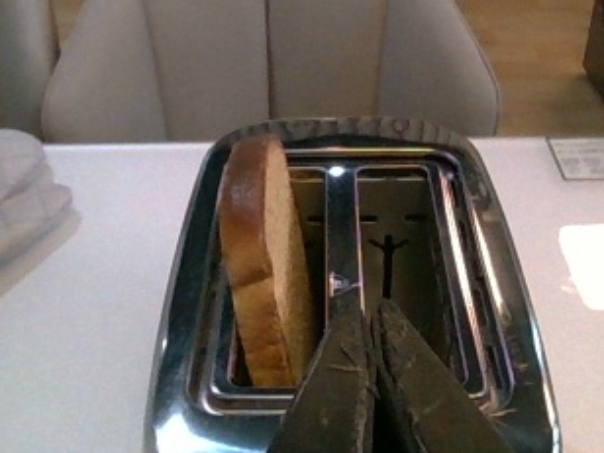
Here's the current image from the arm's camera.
distance camera the bread at pixel (263, 259)
[A] 112.7 cm
[B] 58.7 cm
[C] 30.6 cm
C
distance camera the spot at pixel (57, 271)
[A] 104.9 cm
[B] 62.9 cm
[C] 175.0 cm
[D] 292.1 cm
B
distance camera the spot at pixel (146, 30)
[A] 39.7 cm
[B] 85.8 cm
[C] 185.4 cm
B
